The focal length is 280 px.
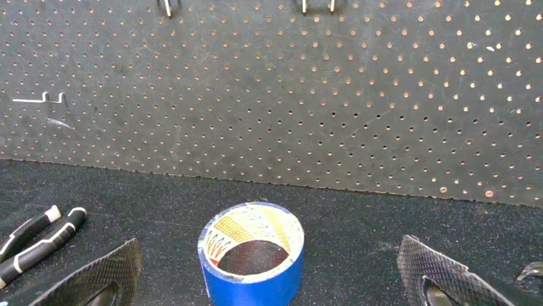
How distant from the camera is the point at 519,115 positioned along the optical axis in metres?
0.292

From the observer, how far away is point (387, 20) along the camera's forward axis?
0.278 metres

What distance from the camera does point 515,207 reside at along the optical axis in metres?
0.331

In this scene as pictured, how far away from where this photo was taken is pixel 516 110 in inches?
11.43

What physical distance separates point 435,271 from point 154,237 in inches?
11.57

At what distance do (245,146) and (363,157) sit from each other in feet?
0.497

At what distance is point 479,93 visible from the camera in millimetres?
290

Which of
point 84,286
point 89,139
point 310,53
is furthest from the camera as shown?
point 89,139

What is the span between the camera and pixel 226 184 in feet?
1.275

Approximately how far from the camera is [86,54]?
1.177ft

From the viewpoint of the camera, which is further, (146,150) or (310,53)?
(146,150)

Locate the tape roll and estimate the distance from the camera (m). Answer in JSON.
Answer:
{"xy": [251, 253], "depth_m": 0.281}

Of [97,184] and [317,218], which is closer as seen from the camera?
[317,218]

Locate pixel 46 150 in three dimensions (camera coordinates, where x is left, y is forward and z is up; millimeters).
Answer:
(357, 439, 8)

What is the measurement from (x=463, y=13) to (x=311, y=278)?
289 millimetres

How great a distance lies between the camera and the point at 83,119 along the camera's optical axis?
40.1cm

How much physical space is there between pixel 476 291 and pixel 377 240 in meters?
0.246

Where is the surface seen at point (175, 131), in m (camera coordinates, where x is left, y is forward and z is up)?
(0.130, 0.382, 0.033)
